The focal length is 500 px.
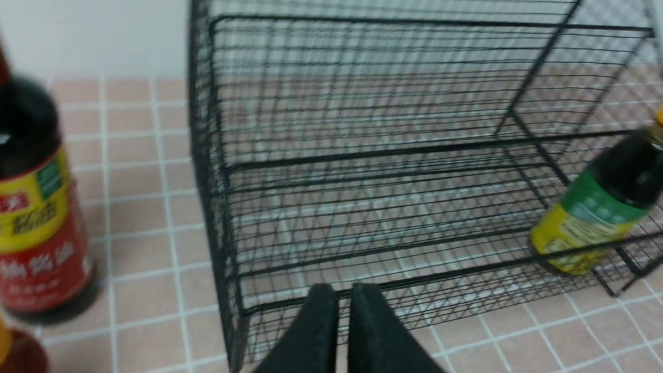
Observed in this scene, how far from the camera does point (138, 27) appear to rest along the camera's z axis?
49.9 centimetres

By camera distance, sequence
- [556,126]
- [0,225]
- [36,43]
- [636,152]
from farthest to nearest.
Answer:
[556,126]
[36,43]
[636,152]
[0,225]

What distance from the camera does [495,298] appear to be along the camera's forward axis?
0.443m

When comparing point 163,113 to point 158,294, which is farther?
point 163,113

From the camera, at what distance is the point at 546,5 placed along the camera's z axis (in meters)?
0.633

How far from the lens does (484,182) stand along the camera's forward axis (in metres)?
0.549

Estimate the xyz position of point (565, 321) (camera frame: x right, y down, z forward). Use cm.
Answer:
(20.8, 12.1, 44.5)

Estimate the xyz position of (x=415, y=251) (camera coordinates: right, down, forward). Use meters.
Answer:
(0.078, 0.060, 0.461)

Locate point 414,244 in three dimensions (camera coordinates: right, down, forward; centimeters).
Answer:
(7.8, 5.4, 46.3)

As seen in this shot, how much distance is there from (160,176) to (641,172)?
386 mm

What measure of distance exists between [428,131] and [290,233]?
0.734 ft

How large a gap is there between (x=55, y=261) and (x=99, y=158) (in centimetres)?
17.2

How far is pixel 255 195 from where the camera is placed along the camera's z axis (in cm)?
46.3

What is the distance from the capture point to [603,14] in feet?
2.220

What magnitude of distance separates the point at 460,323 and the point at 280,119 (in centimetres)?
27.8

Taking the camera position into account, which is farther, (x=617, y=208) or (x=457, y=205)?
(x=457, y=205)

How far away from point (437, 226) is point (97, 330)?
30.5 centimetres

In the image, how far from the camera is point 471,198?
0.517 m

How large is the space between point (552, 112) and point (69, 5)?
58.4 centimetres

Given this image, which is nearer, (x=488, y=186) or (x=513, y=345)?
(x=513, y=345)

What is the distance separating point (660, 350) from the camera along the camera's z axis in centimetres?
44.5

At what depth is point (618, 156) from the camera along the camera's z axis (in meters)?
0.353

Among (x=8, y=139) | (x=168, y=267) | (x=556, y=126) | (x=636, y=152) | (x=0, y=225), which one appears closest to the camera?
(x=8, y=139)
